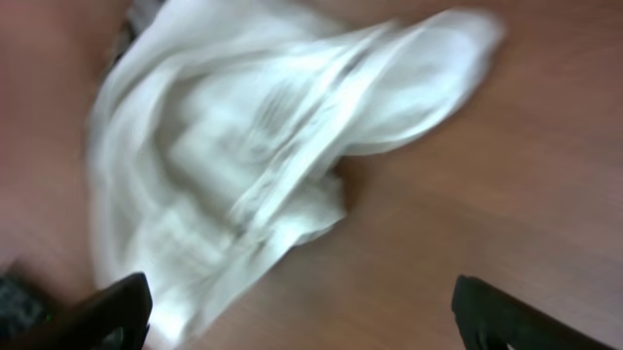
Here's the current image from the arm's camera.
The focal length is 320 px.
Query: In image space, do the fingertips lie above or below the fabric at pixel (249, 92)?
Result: below
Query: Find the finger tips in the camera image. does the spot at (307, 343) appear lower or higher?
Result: lower
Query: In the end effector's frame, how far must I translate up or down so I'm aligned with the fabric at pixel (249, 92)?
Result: 1.3 inches up
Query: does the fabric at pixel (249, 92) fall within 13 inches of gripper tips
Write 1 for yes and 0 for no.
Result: 1
